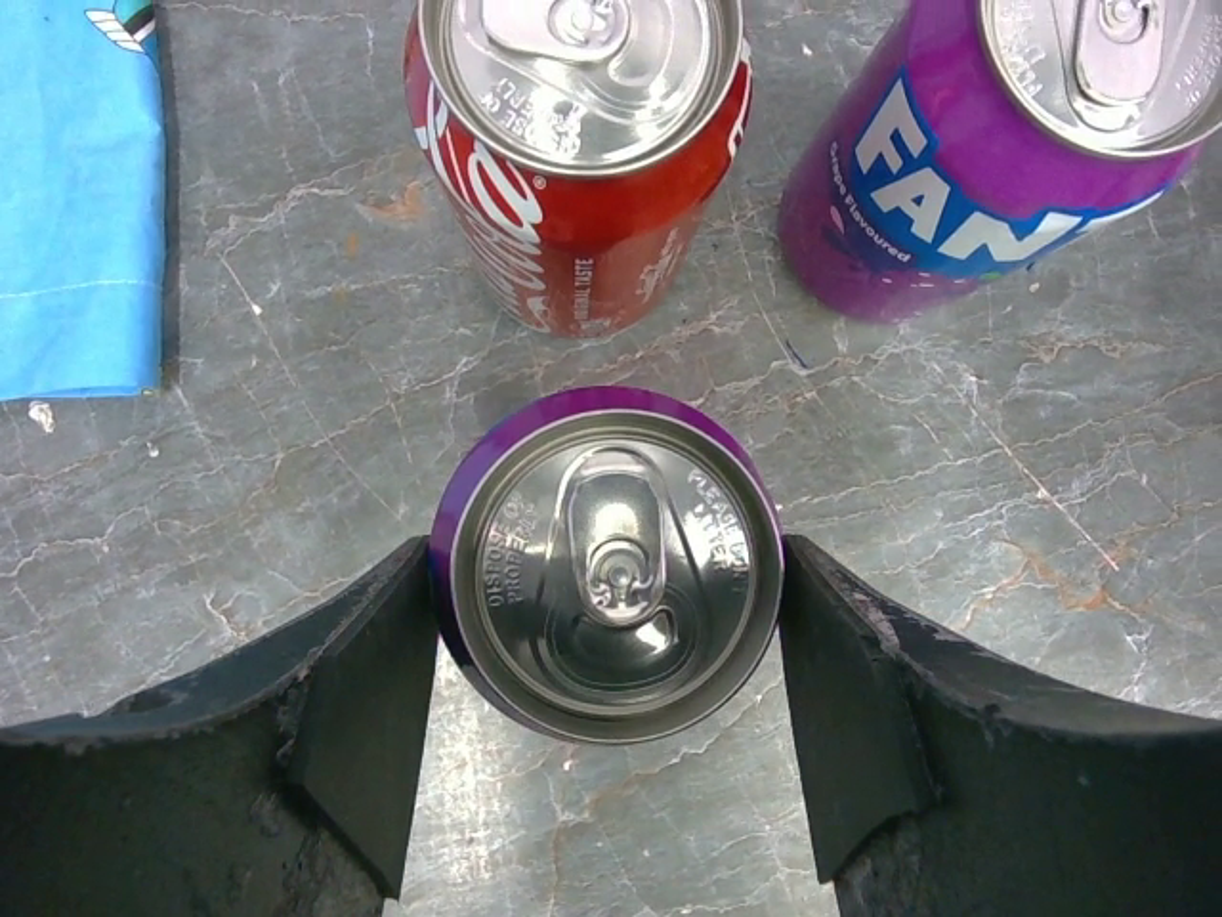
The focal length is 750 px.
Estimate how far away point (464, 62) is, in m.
0.123
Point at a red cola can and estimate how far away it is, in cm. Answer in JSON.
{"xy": [579, 123], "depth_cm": 12.3}
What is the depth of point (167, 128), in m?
0.229
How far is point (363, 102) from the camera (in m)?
0.233
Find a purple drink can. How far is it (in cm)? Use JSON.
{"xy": [999, 128], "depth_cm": 13.4}
